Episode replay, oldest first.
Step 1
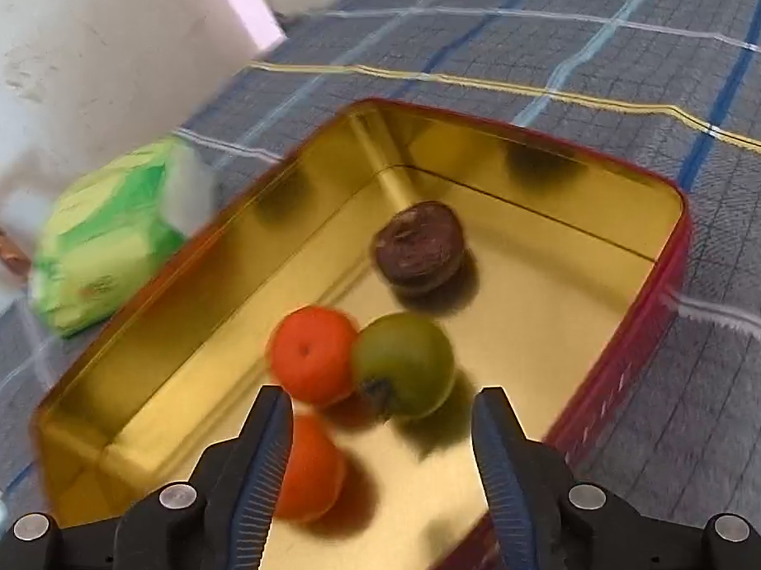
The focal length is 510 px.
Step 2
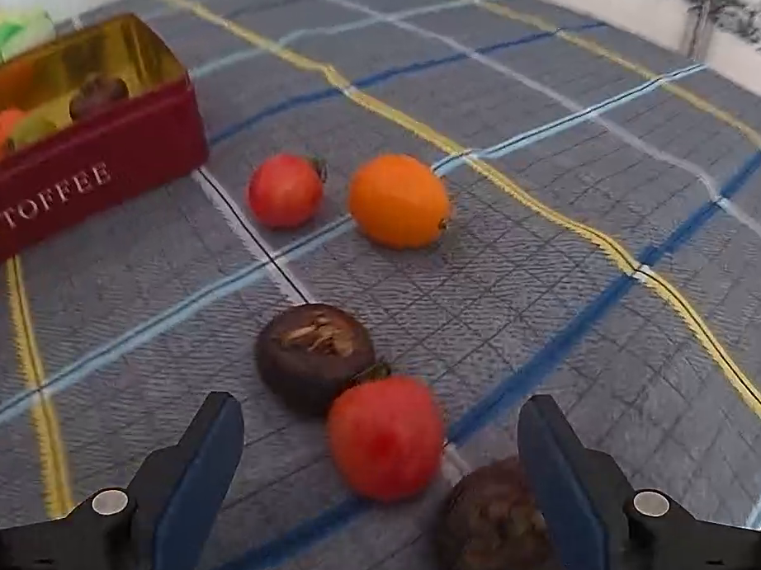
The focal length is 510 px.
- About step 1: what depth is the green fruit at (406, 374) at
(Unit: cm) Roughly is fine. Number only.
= 16
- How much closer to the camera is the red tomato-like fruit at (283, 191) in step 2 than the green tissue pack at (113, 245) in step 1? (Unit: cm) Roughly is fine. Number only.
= 7
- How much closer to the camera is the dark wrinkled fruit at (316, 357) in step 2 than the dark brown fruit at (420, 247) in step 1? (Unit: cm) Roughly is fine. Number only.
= 6
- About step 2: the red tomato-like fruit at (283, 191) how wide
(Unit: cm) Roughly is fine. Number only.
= 3
